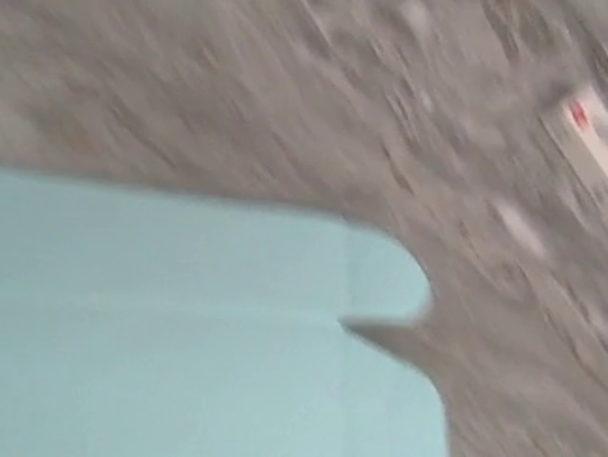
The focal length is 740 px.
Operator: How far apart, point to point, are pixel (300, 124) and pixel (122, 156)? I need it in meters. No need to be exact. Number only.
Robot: 0.07
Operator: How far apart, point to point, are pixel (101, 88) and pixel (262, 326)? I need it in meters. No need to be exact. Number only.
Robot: 0.10
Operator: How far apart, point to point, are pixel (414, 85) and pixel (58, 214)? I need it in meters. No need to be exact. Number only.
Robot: 0.17
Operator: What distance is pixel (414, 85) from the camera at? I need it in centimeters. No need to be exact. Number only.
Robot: 33
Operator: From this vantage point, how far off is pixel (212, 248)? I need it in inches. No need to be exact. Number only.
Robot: 10
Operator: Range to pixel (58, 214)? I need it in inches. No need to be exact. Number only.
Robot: 9
